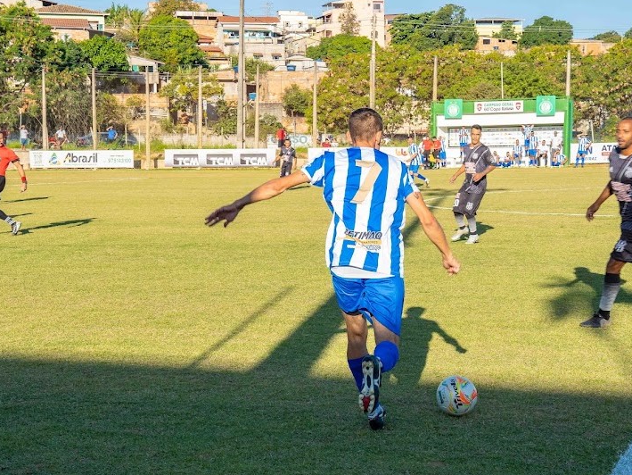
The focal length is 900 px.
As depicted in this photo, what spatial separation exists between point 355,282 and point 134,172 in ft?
136

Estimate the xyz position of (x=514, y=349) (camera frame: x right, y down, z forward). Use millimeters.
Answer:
(1701, 957, 7663)

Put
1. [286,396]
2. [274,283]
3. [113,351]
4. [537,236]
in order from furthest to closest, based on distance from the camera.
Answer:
[537,236] > [274,283] > [113,351] > [286,396]

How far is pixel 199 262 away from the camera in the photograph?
44.1 feet

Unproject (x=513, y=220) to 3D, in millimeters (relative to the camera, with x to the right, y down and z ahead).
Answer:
(4184, -349, 18938)

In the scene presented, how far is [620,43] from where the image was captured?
7735cm

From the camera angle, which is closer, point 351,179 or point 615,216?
point 351,179

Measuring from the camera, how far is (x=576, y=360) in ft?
23.9

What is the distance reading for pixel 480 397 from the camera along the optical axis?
6256 millimetres

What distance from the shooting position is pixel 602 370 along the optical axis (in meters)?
6.95

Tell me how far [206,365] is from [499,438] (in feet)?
9.05

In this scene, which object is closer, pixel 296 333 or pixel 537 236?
pixel 296 333

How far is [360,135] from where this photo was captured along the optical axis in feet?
18.6

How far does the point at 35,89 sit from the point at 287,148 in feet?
152

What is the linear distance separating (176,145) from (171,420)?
183ft

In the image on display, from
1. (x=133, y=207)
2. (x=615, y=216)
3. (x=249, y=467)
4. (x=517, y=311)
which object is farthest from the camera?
(x=133, y=207)

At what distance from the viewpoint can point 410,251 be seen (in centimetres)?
1445

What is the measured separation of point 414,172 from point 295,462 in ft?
82.8

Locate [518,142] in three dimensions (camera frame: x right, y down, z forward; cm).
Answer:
(1130, -530, 4998)

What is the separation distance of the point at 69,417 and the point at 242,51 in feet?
137

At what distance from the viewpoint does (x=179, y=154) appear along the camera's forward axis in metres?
50.6

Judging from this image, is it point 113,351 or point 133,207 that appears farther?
point 133,207

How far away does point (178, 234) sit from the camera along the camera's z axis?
17282 millimetres
